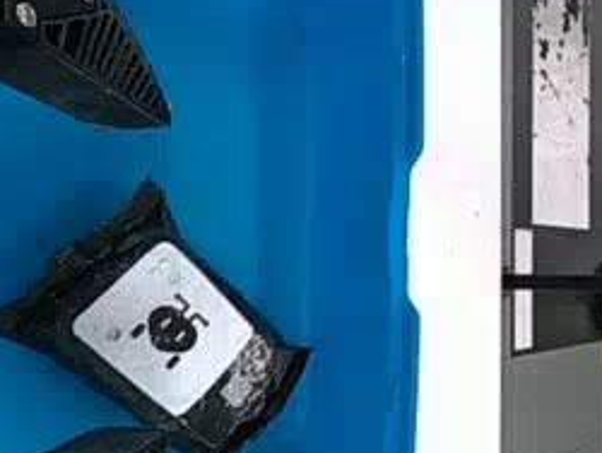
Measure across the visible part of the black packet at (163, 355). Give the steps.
True span ≈ 12.3 cm
Opposite edges: (65, 248), (245, 443)
Span in the image = √((245 - 65)² + (443 - 248)²) = 265 px
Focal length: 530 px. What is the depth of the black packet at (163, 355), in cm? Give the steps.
Depth = focal length × true span / span in the image = 530 × 12.3 / 265 = 24.6 cm
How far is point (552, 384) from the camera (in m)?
1.910
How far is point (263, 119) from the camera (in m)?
0.305
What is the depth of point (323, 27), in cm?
31.0
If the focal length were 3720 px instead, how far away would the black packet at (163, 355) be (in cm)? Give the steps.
Depth = focal length × true span / span in the image = 3720 × 12.3 / 265 = 172.7 cm
